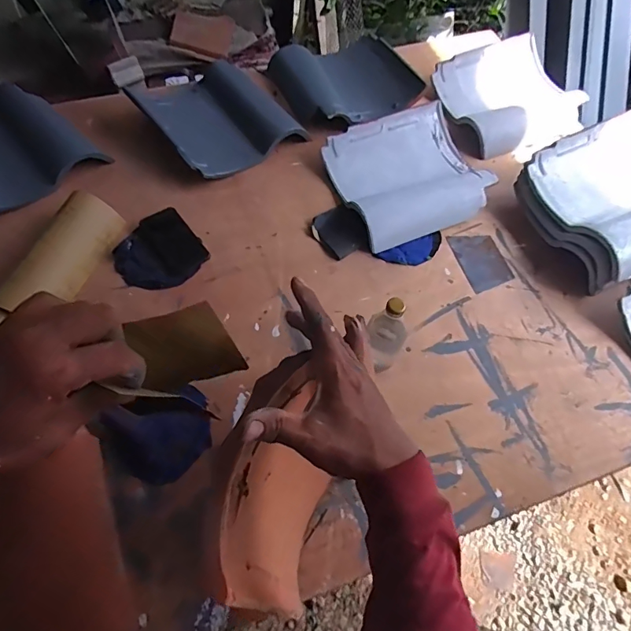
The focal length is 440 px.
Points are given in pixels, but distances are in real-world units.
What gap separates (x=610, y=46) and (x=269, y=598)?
2.08 meters

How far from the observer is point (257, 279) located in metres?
0.85

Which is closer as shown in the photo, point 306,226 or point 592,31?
point 306,226

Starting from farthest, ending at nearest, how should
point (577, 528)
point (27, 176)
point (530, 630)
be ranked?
point (577, 528), point (530, 630), point (27, 176)

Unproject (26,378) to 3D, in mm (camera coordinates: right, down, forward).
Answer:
(-162, 35, 247)

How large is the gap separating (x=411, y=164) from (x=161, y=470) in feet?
2.73

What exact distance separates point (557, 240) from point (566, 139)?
0.22 meters

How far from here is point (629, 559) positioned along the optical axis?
131.8 centimetres

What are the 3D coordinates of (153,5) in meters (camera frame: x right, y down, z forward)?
(-0.563, -1.078, 1.535)

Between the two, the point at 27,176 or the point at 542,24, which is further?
the point at 542,24

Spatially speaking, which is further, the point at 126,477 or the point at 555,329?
the point at 555,329

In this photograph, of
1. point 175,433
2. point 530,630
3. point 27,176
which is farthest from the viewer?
point 530,630

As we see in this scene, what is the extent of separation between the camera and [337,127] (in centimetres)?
105.7

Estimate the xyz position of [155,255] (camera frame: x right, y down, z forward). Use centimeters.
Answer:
(-31.1, -11.7, 85.6)

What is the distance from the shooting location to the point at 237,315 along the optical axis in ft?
2.67

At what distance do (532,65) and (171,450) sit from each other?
1.24m

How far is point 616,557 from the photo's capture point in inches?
51.95

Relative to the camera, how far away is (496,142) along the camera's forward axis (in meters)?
1.05

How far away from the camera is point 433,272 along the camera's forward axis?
894mm

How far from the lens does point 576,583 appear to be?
1.27 metres

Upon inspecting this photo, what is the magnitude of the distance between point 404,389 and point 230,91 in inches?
32.47

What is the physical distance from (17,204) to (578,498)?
1737mm

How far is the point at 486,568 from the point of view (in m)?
1.29
